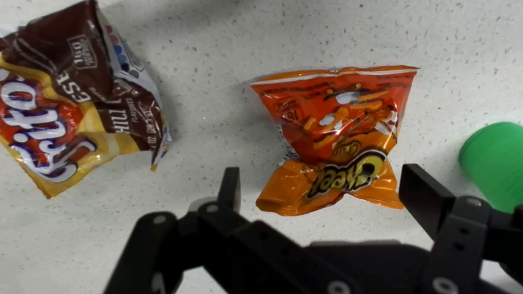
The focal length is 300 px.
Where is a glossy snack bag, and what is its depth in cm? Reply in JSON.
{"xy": [338, 143], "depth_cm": 19.7}
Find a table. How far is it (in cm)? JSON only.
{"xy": [204, 102], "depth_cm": 22.1}
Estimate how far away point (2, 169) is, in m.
0.238
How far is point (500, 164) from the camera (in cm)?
23.3
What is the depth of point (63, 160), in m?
0.195
